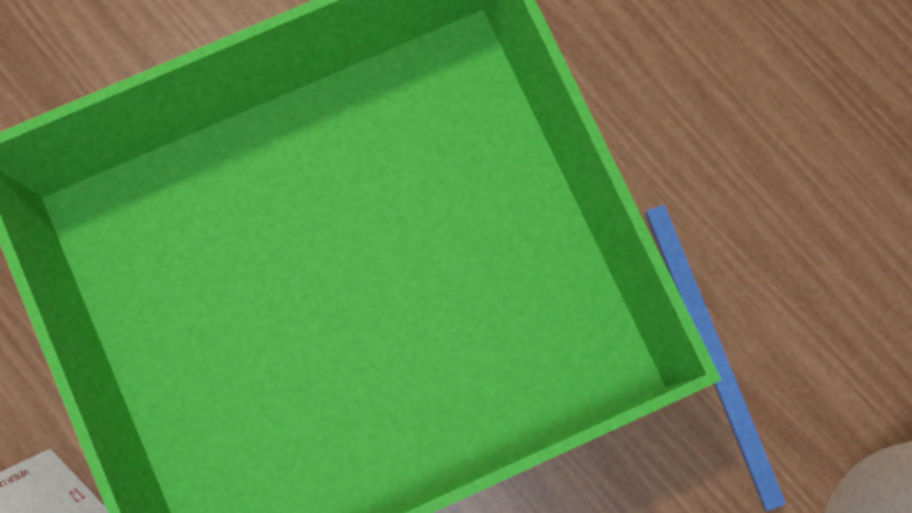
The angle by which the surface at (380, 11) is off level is 90 deg.
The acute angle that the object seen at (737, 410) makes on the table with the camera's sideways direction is 70 deg.
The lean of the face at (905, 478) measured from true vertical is 2 deg.
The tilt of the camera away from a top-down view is 12 deg.
